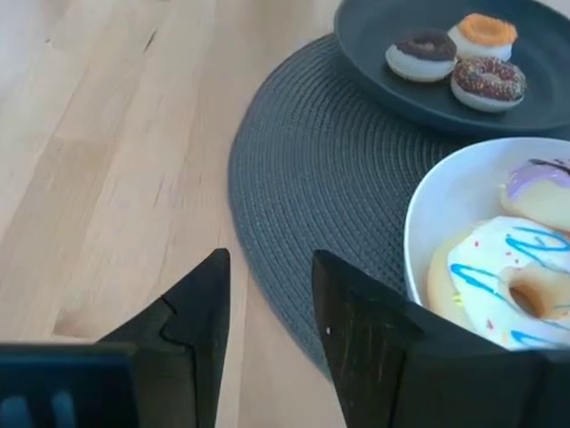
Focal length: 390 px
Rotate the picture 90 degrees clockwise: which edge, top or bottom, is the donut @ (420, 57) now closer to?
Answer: Bottom
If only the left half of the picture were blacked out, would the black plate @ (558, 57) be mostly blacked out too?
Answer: No
